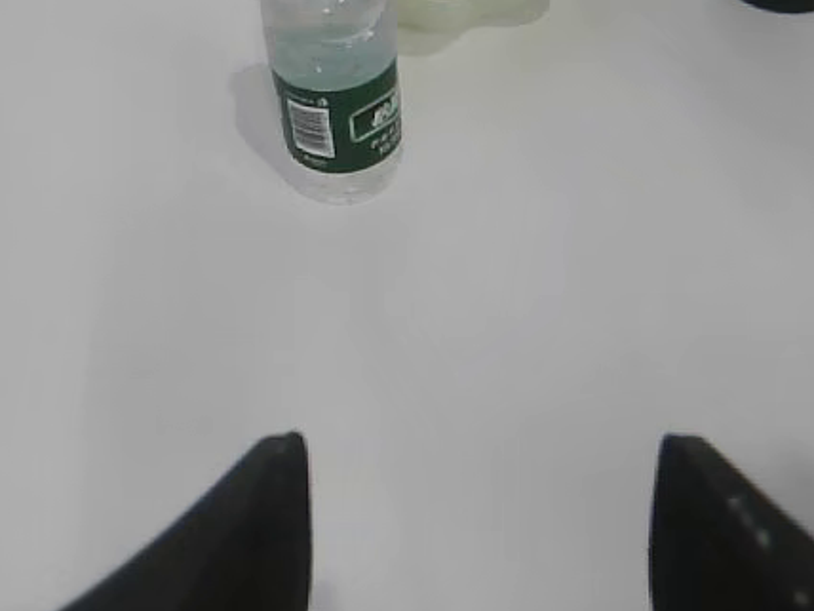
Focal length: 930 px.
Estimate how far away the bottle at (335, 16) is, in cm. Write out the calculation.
True size ≈ 5.5 cm
Edge pixels: (265, 26), (392, 9)
Size in pixels = √((392 − 265)² + (26 − 9)²) = 128 px
Distance = focal length × true size ÷ size in pixels = 930 × 5.5 ÷ 128 = 40.0 cm
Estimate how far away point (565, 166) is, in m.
0.492
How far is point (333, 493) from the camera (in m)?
0.376
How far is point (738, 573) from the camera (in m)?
0.087
